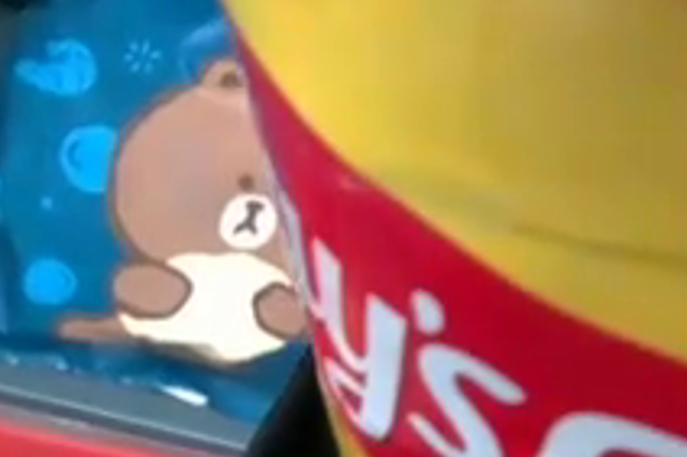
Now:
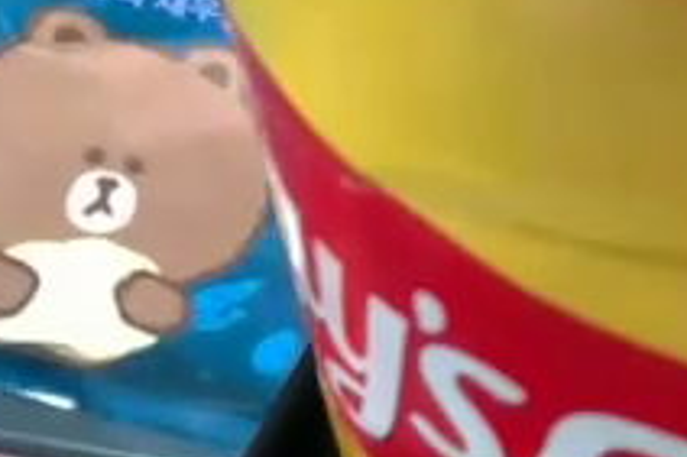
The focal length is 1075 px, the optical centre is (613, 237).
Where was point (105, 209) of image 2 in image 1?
[251, 228]
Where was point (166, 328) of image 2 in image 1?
[293, 335]
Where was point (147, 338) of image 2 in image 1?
[276, 342]
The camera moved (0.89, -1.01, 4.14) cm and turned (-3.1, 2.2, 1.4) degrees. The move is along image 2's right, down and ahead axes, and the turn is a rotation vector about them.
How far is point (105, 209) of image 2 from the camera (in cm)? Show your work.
Same point in image 1: (251, 228)
Lens distortion: small
Corrected for the turn = (251, 228) rotated by (3.1, -2.2, -1.4) degrees = (203, 179)
Disparity in x = 203 - 105 = 98 px
Pixels from centre = 203 - 613 = -410 px
Depth = (focal length × move right - pixels from centre × move ahead) / disparity = (1075 × 0.89 - (-410) × 4.14) / 98 = (956.75 - (-1697.4)) / 98 = 2654.15 / 98 = 27.1 cm
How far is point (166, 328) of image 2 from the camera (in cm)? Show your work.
Same point in image 1: (293, 335)
Lens distortion: small
Corrected for the turn = (293, 335) rotated by (3.1, -2.2, -1.4) degrees = (251, 286)
Disparity in x = 251 - 166 = 85 px
Pixels from centre = 251 - 613 = -362 px
Depth = (focal length × move right - pixels from centre × move ahead) / disparity = (1075 × 0.89 - (-362) × 4.14) / 85 = (956.75 - (-1498.68)) / 85 = 2455.43 / 85 = 28.9 cm
